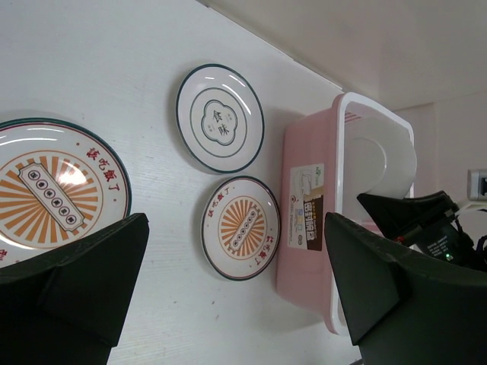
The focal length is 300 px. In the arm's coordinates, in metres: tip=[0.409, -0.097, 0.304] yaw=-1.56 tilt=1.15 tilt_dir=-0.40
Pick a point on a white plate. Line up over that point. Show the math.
White plate: at (65, 185)
Where the gripper would land: (88, 218)
Error right in the picture ≈ -0.028 m
Error up in the picture ≈ 0.038 m
Picture right, in the arm's axes = (cos(yaw), sin(yaw)) = (cos(-1.56), sin(-1.56)) = (0.011, -1.000)
Picture up, in the arm's axes = (-sin(yaw), cos(yaw)) = (1.000, 0.011)
Move = error right × picture right + error up × picture up = -0.028 × (0.011, -1.000) + 0.038 × (1.000, 0.011) = (0.038, 0.028) m
Target = tip + move = (0.409, -0.097) + (0.038, 0.028) = (0.447, -0.069) m
Length of the move = √(0.038² + 0.028²) = 0.047 m
Lined up before moving (within 0.02 m)? 0.047 ≥ 0.02, so no
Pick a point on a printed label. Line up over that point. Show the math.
Printed label: at (307, 192)
Where the gripper would land: (88, 218)
Error right in the picture ≈ 0.336 m
Error up in the picture ≈ 0.044 m
Picture right, in the arm's axes = (cos(yaw), sin(yaw)) = (cos(-1.56), sin(-1.56)) = (0.011, -1.000)
Picture up, in the arm's axes = (-sin(yaw), cos(yaw)) = (1.000, 0.011)
Move = error right × picture right + error up × picture up = 0.336 × (0.011, -1.000) + 0.044 × (1.000, 0.011) = (0.048, -0.336) m
Target = tip + move = (0.409, -0.097) + (0.048, -0.336) = (0.457, -0.433) m
Length of the move = √(0.048² + (-0.336)²) = 0.339 m
Lined up before moving (within 0.02 m)? 0.339 ≥ 0.02, so no
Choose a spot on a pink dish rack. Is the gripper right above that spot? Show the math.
Pink dish rack: at (315, 138)
Where the gripper would land: (88, 218)
Error right in the picture ≈ 0.341 m
Error up in the picture ≈ 0.138 m
Picture right, in the arm's axes = (cos(yaw), sin(yaw)) = (cos(-1.56), sin(-1.56)) = (0.011, -1.000)
Picture up, in the arm's axes = (-sin(yaw), cos(yaw)) = (1.000, 0.011)
Move = error right × picture right + error up × picture up = 0.341 × (0.011, -1.000) + 0.138 × (1.000, 0.011) = (0.142, -0.339) m
Target = tip + move = (0.409, -0.097) + (0.142, -0.339) = (0.551, -0.436) m
Length of the move = √(0.142² + (-0.339)²) = 0.368 m
Lined up (within 0.02 m)? 0.368 ≥ 0.02, so no
